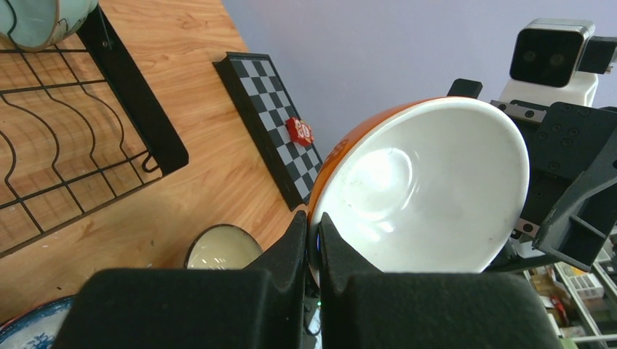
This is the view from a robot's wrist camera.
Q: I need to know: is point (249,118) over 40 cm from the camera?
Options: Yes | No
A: Yes
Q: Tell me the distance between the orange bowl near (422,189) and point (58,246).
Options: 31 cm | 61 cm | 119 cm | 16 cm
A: 31 cm
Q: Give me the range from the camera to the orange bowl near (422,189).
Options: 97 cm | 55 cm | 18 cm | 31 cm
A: 18 cm
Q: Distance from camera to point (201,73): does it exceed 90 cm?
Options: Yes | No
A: No
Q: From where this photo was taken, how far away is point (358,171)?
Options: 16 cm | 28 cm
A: 16 cm
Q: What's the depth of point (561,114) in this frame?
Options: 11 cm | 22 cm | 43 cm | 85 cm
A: 22 cm
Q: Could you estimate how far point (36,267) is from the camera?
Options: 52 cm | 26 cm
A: 26 cm
